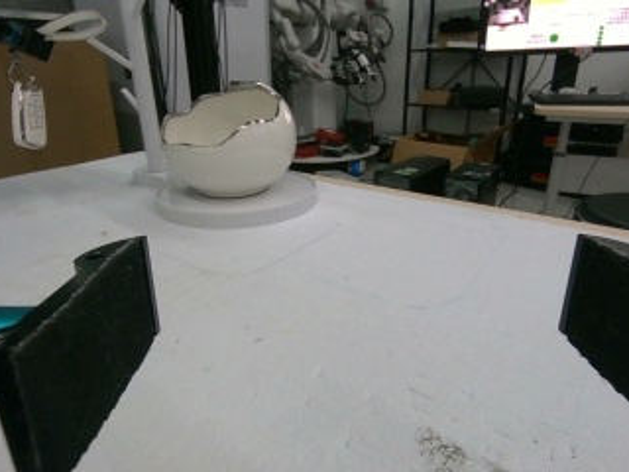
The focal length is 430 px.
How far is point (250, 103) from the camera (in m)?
0.452
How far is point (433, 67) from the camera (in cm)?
315.0
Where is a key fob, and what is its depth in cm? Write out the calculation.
Pixel: (26, 93)
Edges: (29, 81), (29, 148)
Span in the image = 148 - 81 = 67 px
Actual span ≈ 6.5 cm
Depth = focal length × actual span / span in the image = 430 × 6.5 / 67 = 41.7 cm
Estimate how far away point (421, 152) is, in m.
2.600
